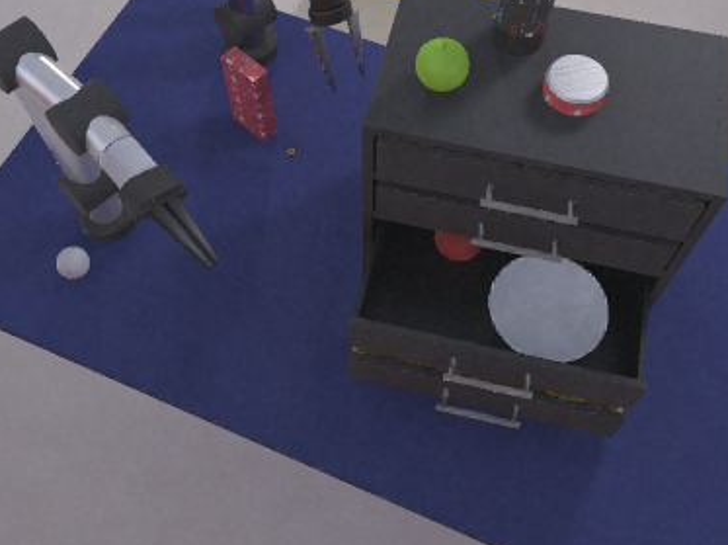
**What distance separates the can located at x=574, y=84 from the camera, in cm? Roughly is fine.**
113 cm

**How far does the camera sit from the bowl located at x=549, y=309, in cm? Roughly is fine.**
138 cm

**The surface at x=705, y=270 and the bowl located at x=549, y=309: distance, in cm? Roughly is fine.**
37 cm

